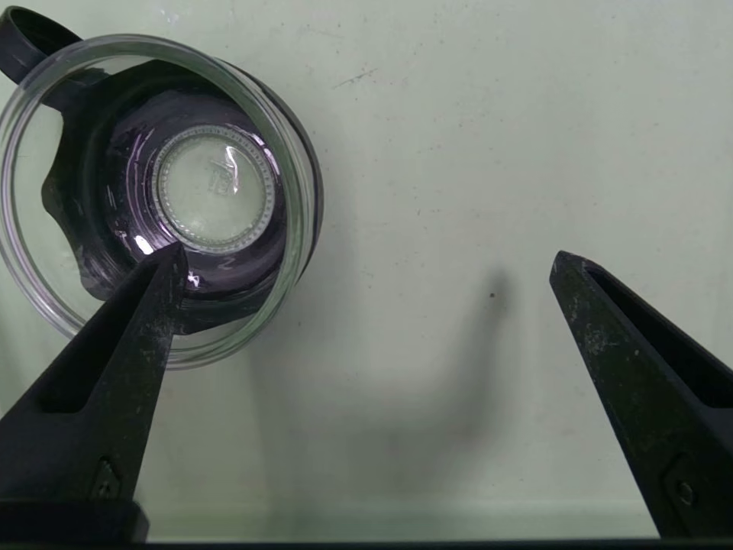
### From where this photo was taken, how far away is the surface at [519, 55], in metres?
Roughly 0.142 metres from the viewpoint.

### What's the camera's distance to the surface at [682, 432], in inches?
About 3.1 inches from the camera.

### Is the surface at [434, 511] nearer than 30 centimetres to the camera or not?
yes

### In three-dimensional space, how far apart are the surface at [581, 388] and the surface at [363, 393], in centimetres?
Straight line: 7.3 centimetres.

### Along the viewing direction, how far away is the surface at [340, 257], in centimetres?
16.1 centimetres.

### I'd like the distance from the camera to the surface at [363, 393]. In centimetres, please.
Its depth is about 17.4 centimetres.

